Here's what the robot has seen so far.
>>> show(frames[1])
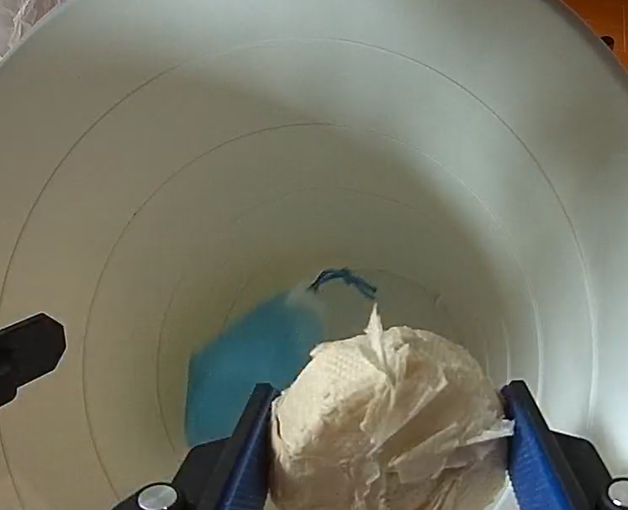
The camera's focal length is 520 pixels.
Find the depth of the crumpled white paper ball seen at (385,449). 91 millimetres
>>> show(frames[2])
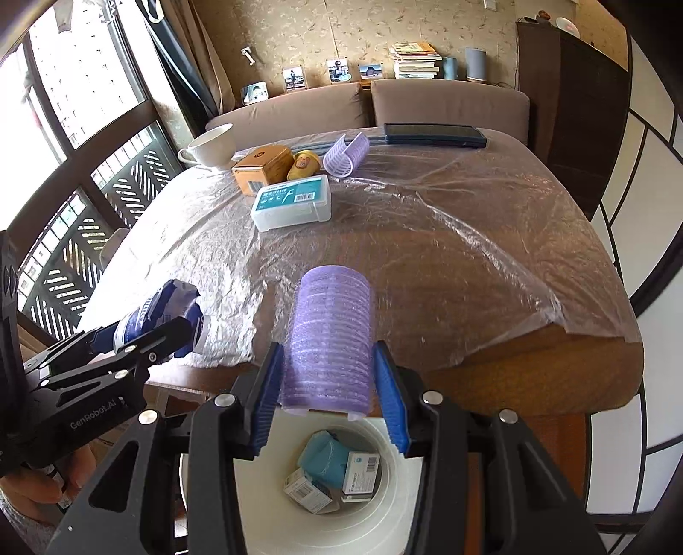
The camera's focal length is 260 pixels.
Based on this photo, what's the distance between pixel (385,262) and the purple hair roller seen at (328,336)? 120 millimetres
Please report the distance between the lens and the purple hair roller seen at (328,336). 114 millimetres
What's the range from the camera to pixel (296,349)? 115 millimetres
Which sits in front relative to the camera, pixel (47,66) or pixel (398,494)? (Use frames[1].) Pixel (398,494)
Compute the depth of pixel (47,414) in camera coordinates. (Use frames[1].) 202 millimetres
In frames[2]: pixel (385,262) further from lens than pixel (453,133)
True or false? False
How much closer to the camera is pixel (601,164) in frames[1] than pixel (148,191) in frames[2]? 1114 millimetres
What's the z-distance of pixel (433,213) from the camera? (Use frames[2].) 239 millimetres
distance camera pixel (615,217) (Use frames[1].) 109 millimetres
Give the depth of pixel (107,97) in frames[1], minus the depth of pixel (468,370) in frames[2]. 52 millimetres
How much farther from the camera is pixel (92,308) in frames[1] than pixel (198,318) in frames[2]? 75 millimetres
